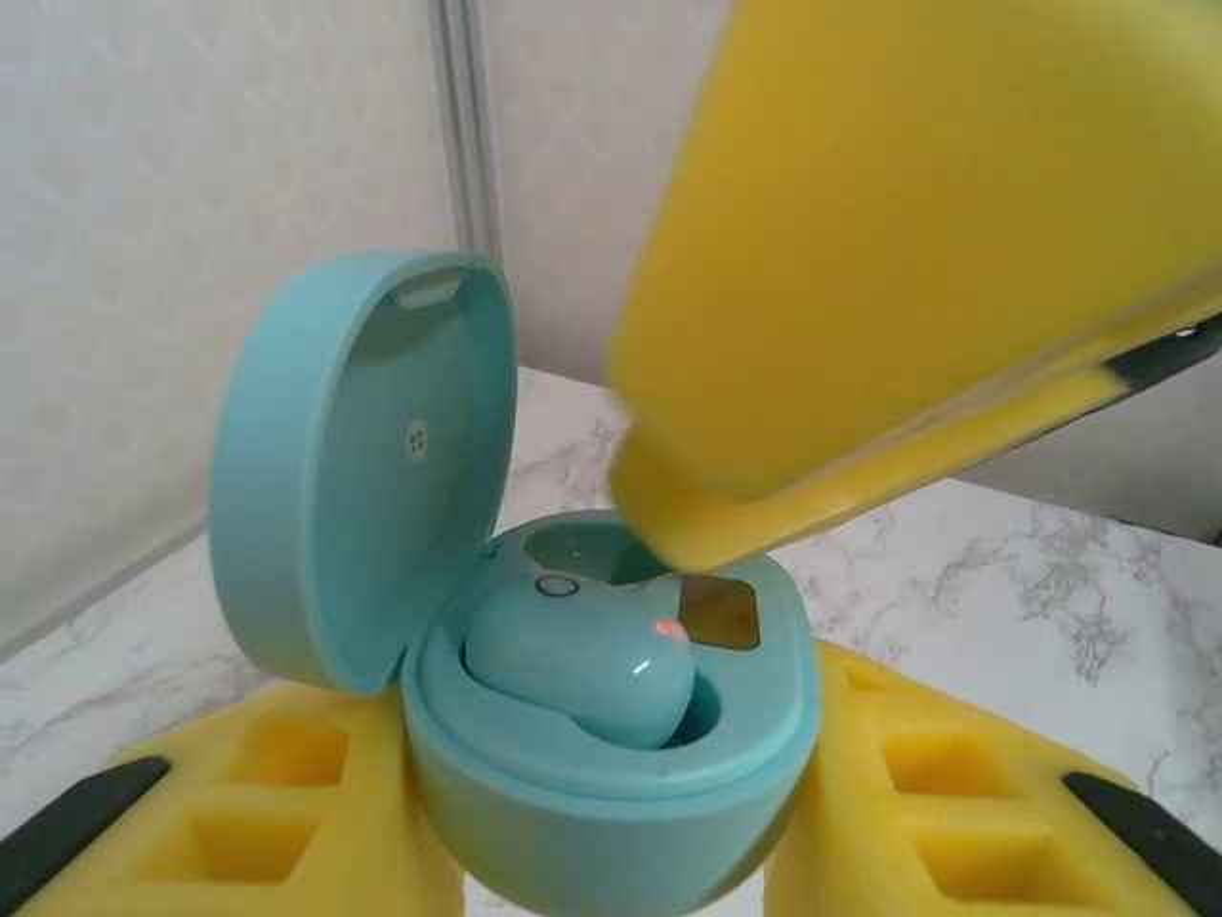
Horizontal direction for moving the turquoise charging case at (363, 568) to the earbud? (left/right)
Answer:
right
If the camera stays put, does the small round white sticker need to go right or left to end up horizontally centred?
Answer:
right
To head to the earbud, should the small round white sticker move down or up in the image?
Answer:
down
